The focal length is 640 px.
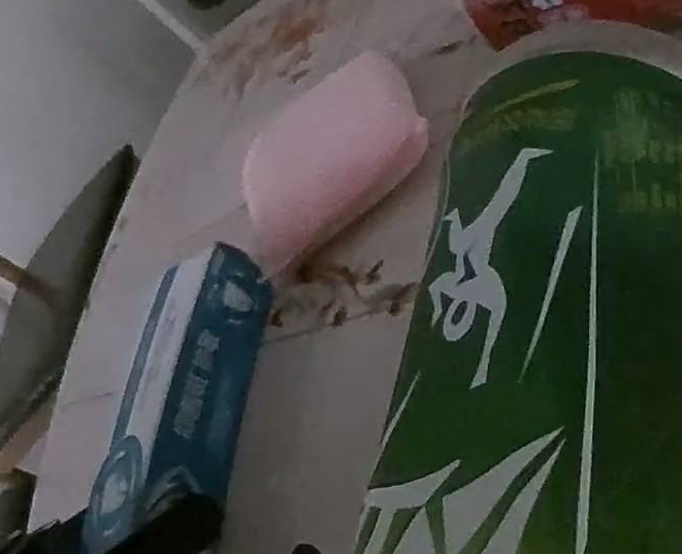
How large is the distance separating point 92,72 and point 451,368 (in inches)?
65.92

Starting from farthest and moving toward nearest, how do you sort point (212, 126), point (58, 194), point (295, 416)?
point (58, 194) > point (212, 126) > point (295, 416)

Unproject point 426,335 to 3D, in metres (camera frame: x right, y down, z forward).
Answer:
(0.014, 0.010, 0.107)

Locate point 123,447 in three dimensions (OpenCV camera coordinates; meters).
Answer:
(-0.084, 0.059, 0.224)

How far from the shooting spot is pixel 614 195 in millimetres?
105

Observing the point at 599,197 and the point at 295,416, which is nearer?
the point at 599,197

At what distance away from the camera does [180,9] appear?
117.0cm

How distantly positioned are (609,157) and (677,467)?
2.29 inches

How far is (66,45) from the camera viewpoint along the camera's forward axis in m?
1.467

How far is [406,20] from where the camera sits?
32.7cm

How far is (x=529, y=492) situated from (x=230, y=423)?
15.9 centimetres

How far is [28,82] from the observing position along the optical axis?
1.416 meters

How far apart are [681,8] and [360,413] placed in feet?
0.532

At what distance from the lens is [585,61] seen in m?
0.122

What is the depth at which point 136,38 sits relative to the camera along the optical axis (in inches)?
62.45

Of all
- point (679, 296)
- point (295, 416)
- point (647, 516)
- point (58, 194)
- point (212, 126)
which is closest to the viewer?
point (647, 516)

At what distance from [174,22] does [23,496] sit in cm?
90.2

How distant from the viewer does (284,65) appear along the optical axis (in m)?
0.410

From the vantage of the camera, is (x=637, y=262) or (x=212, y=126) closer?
(x=637, y=262)

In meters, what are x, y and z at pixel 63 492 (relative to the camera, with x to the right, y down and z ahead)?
(-0.155, 0.104, 0.307)

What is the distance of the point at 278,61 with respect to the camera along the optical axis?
42.6 centimetres

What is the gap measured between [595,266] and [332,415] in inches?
4.36

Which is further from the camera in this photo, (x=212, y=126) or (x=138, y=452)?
(x=212, y=126)
